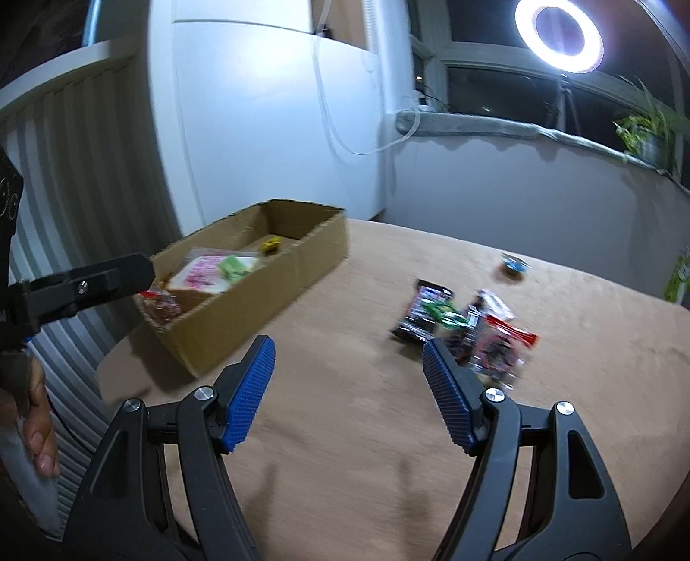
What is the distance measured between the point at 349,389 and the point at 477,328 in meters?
0.112

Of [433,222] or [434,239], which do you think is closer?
[434,239]

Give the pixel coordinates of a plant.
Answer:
(647, 133)

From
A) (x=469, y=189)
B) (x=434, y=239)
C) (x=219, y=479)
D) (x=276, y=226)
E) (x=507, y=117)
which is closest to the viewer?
(x=219, y=479)

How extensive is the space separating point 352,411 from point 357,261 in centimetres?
20.8

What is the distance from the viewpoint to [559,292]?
25.3 cm

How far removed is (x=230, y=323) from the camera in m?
0.214

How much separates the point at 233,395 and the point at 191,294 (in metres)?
0.222

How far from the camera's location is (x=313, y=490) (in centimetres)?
12.3

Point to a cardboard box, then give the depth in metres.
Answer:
(276, 284), 0.251 metres

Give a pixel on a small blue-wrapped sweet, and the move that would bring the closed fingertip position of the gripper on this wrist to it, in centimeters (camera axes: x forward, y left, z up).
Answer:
(512, 266), offset (15.5, -20.5, 4.5)

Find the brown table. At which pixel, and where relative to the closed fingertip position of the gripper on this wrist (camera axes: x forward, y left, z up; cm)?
(345, 431), offset (3.0, 0.2, -7.3)

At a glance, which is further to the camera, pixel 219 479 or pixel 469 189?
pixel 469 189

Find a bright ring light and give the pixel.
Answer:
(558,34)

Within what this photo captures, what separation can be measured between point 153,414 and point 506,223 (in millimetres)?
838

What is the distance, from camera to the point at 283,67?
14.72 inches

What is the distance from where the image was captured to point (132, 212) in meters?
0.336

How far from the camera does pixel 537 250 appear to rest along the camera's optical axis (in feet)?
2.124

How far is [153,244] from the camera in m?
0.386

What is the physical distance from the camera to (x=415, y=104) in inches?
34.90

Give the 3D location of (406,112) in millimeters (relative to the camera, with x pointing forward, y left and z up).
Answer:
(678, -178, 481)

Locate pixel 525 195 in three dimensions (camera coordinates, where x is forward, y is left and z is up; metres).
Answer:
(0.604, -0.504, 0.219)
